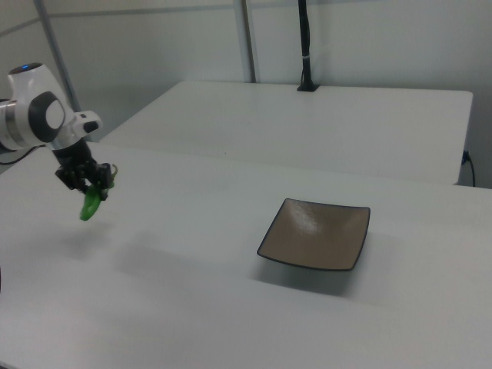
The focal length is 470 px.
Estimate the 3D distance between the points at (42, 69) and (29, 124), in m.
0.135
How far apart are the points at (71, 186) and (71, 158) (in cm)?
11.8
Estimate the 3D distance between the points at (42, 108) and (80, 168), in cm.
22.7
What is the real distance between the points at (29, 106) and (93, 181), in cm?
26.9
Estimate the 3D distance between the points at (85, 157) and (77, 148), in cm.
3.1
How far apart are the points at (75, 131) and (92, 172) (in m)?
0.117
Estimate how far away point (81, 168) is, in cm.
109.1
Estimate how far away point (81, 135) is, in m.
1.033
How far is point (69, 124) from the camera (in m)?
1.006
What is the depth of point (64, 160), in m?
1.046
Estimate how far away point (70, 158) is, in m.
1.045
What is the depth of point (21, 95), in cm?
89.8
